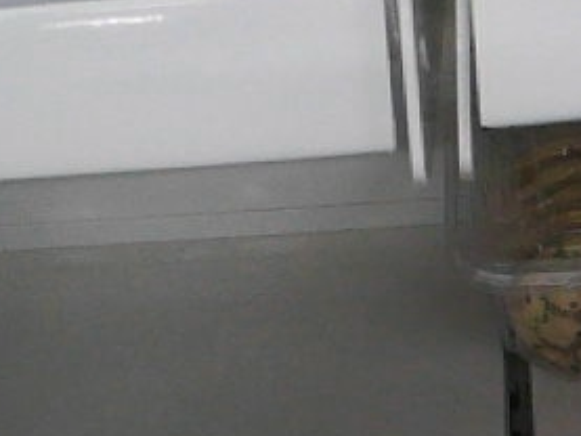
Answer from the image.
depth order the spot at (166,286) vs the spot at (336,51) - farther:
spot at (166,286)
depth order the spot at (179,154) vs the spot at (475,36) - farther:
spot at (179,154)
true distance the spot at (166,286) to the spot at (475,36) (mm):
478
the spot at (91,89) camera range (mm):
181
